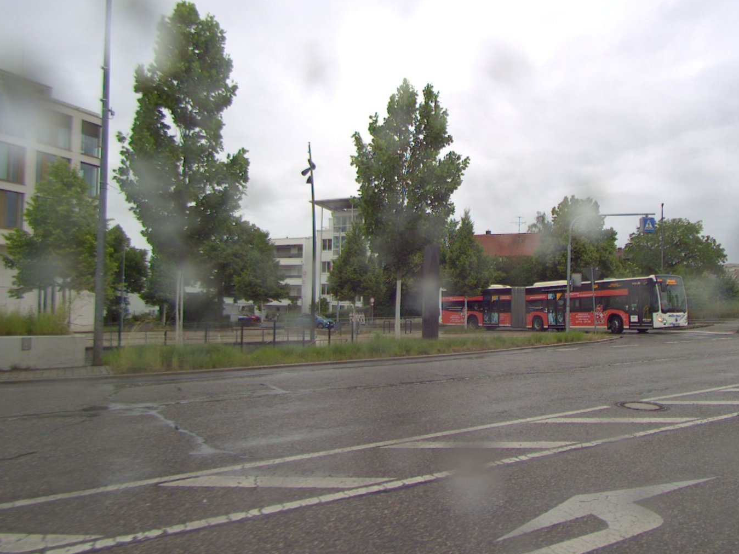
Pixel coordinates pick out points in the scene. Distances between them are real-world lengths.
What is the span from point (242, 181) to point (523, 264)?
43.0 m

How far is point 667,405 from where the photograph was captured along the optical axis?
696 cm

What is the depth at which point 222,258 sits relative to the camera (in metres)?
62.6

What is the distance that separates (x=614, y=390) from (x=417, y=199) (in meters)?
9.06

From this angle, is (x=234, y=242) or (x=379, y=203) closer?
(x=379, y=203)

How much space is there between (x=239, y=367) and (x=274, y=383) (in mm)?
2557

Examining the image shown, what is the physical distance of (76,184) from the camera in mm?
22669

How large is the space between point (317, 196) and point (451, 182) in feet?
201

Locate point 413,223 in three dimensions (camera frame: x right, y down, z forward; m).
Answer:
(1.35, -1.54, 16.29)

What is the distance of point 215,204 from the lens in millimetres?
12866

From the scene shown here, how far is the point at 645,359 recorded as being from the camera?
12178 mm

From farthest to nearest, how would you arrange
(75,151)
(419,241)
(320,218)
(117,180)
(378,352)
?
(320,218) → (75,151) → (419,241) → (378,352) → (117,180)

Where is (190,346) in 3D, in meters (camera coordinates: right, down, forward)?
(-3.92, 1.48, 12.24)

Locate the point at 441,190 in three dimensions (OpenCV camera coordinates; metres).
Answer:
(2.20, -2.52, 16.28)

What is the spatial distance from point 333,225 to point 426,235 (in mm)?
64515

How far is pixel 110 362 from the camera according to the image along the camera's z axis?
11132 millimetres

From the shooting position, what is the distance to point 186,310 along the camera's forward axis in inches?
2767

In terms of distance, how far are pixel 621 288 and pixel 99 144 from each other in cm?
2538

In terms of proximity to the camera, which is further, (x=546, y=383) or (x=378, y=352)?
(x=378, y=352)

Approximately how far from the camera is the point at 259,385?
888 cm

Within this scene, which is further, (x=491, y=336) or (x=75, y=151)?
(x=75, y=151)

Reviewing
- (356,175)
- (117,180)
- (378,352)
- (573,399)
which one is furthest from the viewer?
(356,175)

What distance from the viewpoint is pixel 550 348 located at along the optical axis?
14858mm
